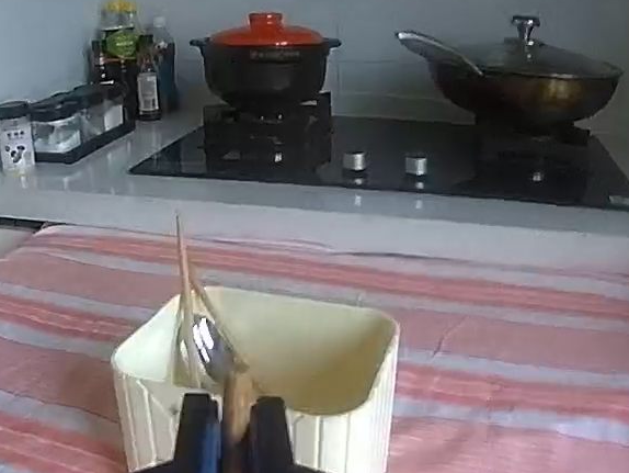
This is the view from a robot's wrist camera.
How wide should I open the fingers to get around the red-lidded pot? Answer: 0.213 m
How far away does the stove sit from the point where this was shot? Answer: 1.058 m
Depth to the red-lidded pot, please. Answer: 1.013 m
